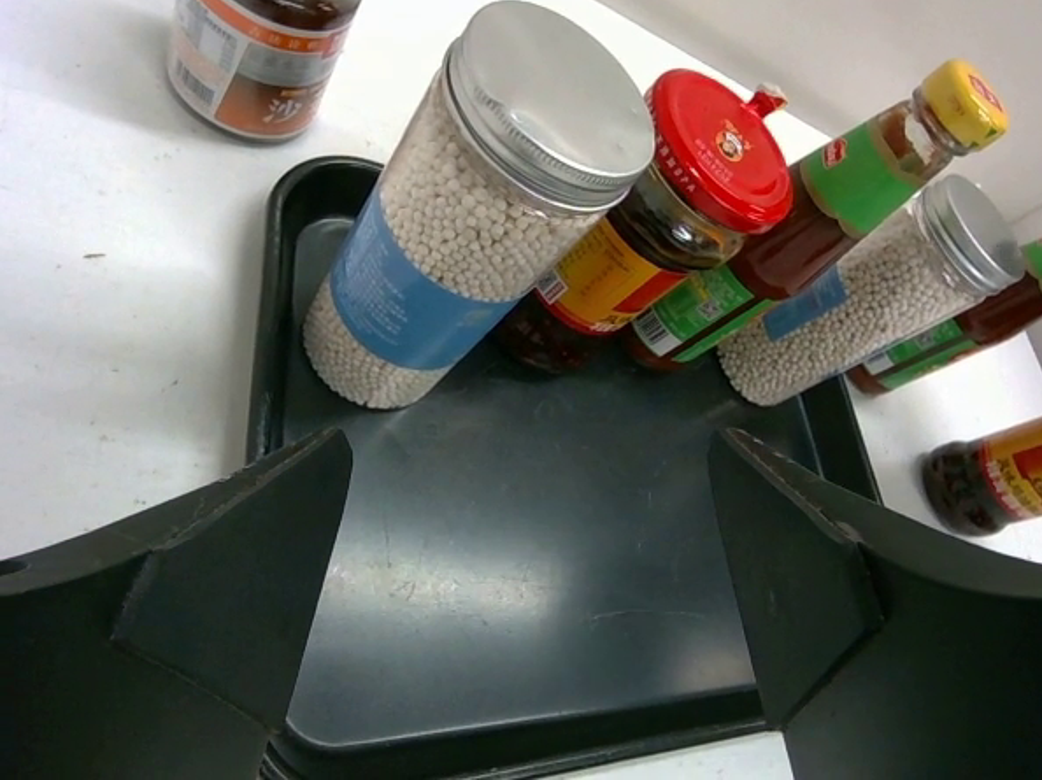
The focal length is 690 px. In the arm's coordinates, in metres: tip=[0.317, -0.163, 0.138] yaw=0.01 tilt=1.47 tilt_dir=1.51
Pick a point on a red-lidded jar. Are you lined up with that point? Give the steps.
Red-lidded jar: at (714, 184)
Where the gripper would land if lowered vertically: (340, 578)
Offset right in the picture: about 0.060 m
Offset up in the picture: about 0.102 m
Picture right, in the arm's axes = (cos(yaw), sin(yaw)) = (cos(0.01), sin(0.01)) = (1.000, 0.010)
Picture up, in the arm's axes = (-sin(yaw), cos(yaw)) = (-0.010, 1.000)
Move = offset right * picture right + offset up * picture up = 0.060 * (1.000, 0.010) + 0.102 * (-0.010, 1.000) = (0.059, 0.103) m
New position = tip + move = (0.317, -0.163) + (0.059, 0.103) = (0.376, -0.060) m
Distance to move = sqrt(0.059^2 + 0.103^2) = 0.119 m
Lined up (within 0.02 m)? 0.119 >= 0.02, so no
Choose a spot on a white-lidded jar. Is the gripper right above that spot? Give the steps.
White-lidded jar: at (528, 139)
Where the gripper would land if lowered vertically: (340, 578)
Offset right in the picture: about -0.016 m, ignoring height (the point only appears right of the landing spot because of the viewpoint)
Offset up in the picture: about 0.063 m
Picture right, in the arm's axes = (cos(yaw), sin(yaw)) = (cos(0.01), sin(0.01)) = (1.000, 0.010)
Picture up, in the arm's axes = (-sin(yaw), cos(yaw)) = (-0.010, 1.000)
Move = offset right * picture right + offset up * picture up = -0.016 * (1.000, 0.010) + 0.063 * (-0.010, 1.000) = (-0.017, 0.063) m
New position = tip + move = (0.317, -0.163) + (-0.017, 0.063) = (0.300, -0.100) m
Distance to move = sqrt((-0.017)^2 + 0.063^2) = 0.065 m
Lined up (within 0.02 m)? 0.065 >= 0.02, so no
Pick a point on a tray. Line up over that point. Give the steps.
Tray: at (528, 617)
Where the gripper would land if lowered vertically: (340, 578)
Offset right in the picture: about 0.076 m
Offset up in the picture: about -0.005 m
Picture right, in the arm's axes = (cos(yaw), sin(yaw)) = (cos(0.01), sin(0.01)) = (1.000, 0.010)
Picture up, in the arm's axes = (-sin(yaw), cos(yaw)) = (-0.010, 1.000)
Move = offset right * picture right + offset up * picture up = 0.076 * (1.000, 0.010) + (-0.005) * (-0.010, 1.000) = (0.076, -0.004) m
New position = tip + move = (0.317, -0.163) + (0.076, -0.004) = (0.393, -0.167) m
Distance to move = sqrt(0.076^2 + (-0.004)^2) = 0.076 m
Lined up already (within 0.02 m)? 0.076 >= 0.02, so no
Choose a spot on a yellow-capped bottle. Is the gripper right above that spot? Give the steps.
Yellow-capped bottle: at (851, 183)
Where the gripper would land if lowered vertically: (340, 578)
Offset right in the picture: about 0.128 m
Offset up in the picture: about 0.135 m
Picture right, in the arm's axes = (cos(yaw), sin(yaw)) = (cos(0.01), sin(0.01)) = (1.000, 0.010)
Picture up, in the arm's axes = (-sin(yaw), cos(yaw)) = (-0.010, 1.000)
Move = offset right * picture right + offset up * picture up = 0.128 * (1.000, 0.010) + 0.135 * (-0.010, 1.000) = (0.127, 0.136) m
New position = tip + move = (0.317, -0.163) + (0.127, 0.136) = (0.444, -0.027) m
Distance to move = sqrt(0.127^2 + 0.136^2) = 0.186 m
Lined up (within 0.02 m)? 0.186 >= 0.02, so no
